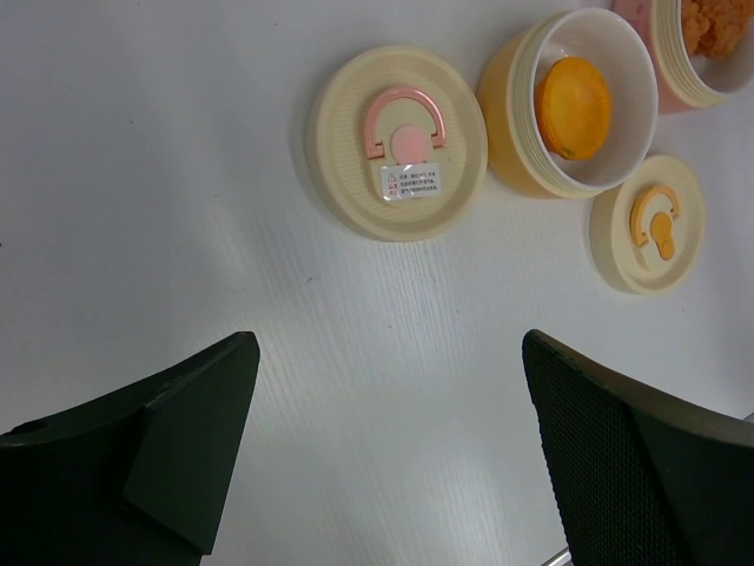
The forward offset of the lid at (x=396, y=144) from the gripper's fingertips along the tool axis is 15.7 centimeters.
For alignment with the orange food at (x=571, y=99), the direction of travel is right.
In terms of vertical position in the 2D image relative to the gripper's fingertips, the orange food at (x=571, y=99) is further up.
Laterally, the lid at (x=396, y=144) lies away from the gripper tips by 0.5 centimeters to the right.
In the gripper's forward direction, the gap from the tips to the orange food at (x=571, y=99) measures 20.2 centimeters.
